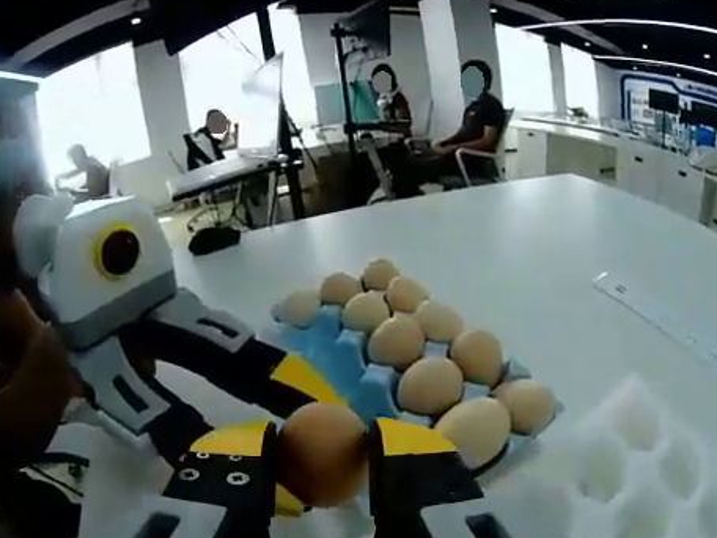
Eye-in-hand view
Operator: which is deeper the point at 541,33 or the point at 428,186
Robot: point at 541,33
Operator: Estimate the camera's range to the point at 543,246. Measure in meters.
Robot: 0.46
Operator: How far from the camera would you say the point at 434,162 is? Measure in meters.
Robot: 2.06
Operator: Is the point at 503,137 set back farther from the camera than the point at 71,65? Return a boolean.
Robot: false
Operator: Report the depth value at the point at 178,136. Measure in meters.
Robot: 3.83
